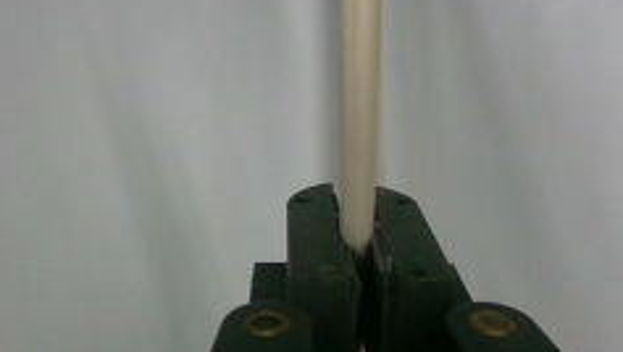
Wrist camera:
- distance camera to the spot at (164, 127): 200 mm
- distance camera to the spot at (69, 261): 192 mm
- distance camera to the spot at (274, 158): 198 mm
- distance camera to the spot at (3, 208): 195 mm
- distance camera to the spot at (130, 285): 191 mm
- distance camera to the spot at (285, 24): 206 mm
